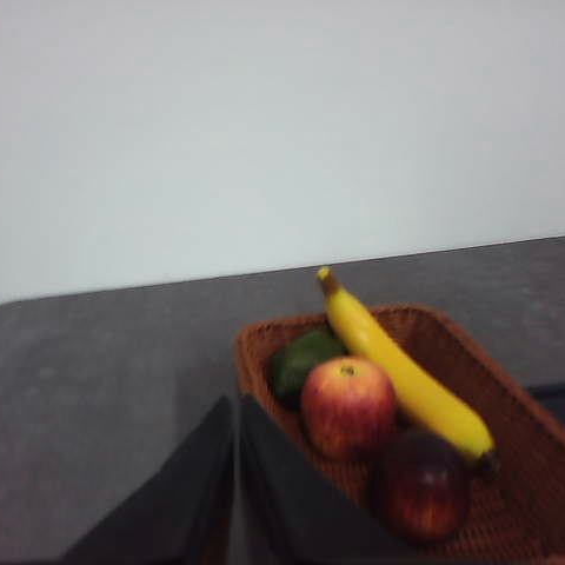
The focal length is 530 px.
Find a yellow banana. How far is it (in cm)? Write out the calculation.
Location: (429, 403)
Opposite edges: (325, 300), (492, 466)
Span in the image = sqrt((492 - 325)^2 + (466 - 300)^2) = 235 px
Actual span: about 18.7 cm
Depth = focal length * actual span / span in the image = 530 * 18.7 / 235 = 42.2 cm
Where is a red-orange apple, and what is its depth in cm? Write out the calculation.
Location: (347, 393)
Opposite edges: (344, 356), (352, 458)
Span in the image = sqrt((352 - 344)^2 + (458 - 356)^2) = 102 px
Actual span: about 7.3 cm
Depth = focal length * actual span / span in the image = 530 * 7.3 / 102 = 37.9 cm
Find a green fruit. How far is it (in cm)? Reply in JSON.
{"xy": [294, 359], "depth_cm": 44.5}
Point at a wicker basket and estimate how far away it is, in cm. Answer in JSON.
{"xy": [540, 512], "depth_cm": 32.9}
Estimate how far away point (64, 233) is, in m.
0.73
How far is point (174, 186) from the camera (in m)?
0.73
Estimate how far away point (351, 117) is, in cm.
71.7
